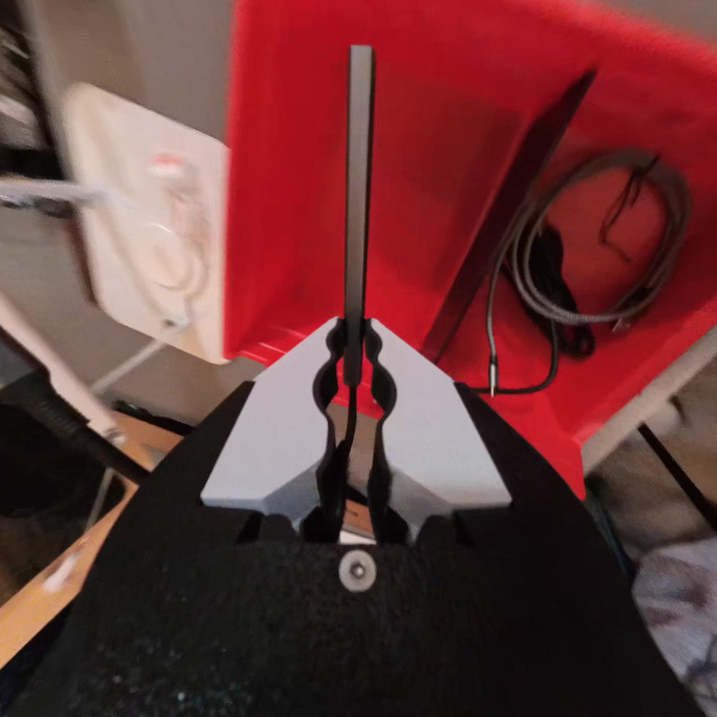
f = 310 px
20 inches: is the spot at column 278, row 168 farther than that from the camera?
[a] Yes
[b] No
[b]
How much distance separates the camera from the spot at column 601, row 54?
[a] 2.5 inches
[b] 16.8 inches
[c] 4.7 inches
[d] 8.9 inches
[c]
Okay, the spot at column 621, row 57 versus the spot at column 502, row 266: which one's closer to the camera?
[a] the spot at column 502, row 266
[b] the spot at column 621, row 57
[b]
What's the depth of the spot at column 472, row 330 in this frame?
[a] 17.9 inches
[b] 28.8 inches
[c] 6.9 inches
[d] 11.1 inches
[d]
